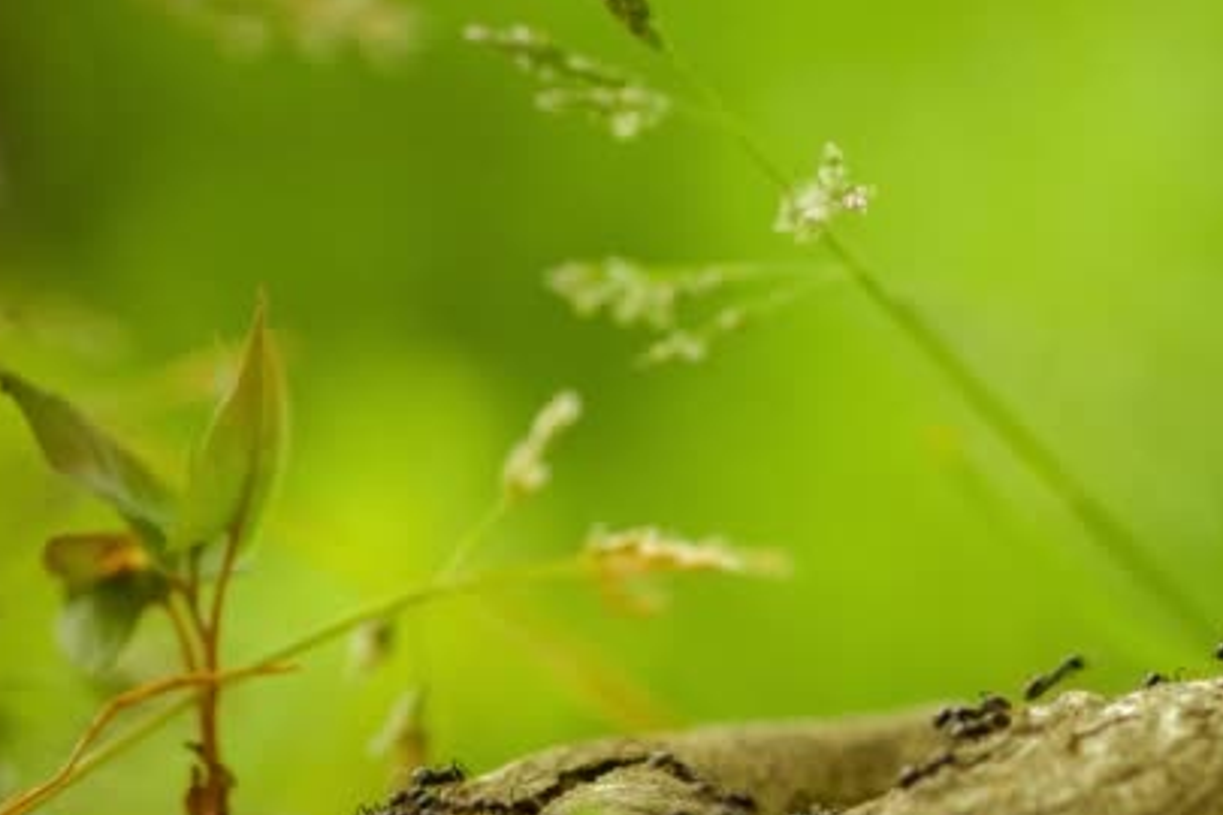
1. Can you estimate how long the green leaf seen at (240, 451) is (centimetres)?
roughly 1.9cm
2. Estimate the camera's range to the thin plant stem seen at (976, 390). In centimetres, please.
roughly 22.7cm
